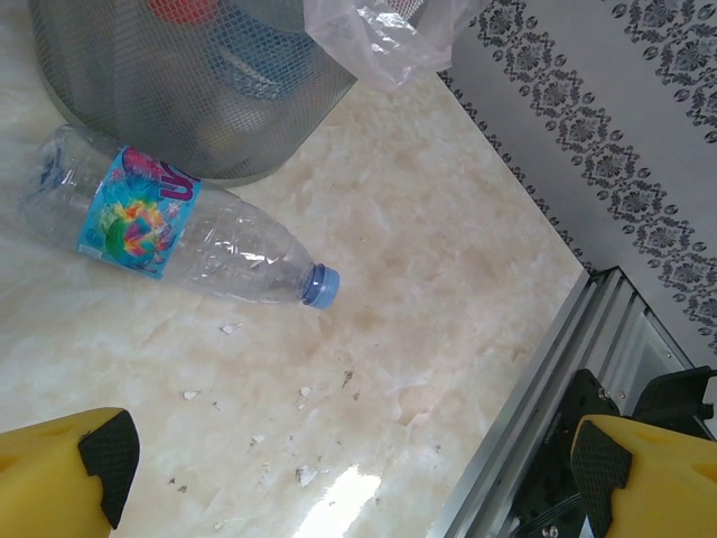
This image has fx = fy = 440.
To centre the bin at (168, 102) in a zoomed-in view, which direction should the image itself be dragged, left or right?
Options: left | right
right
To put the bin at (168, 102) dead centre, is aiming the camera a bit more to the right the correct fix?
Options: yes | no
no
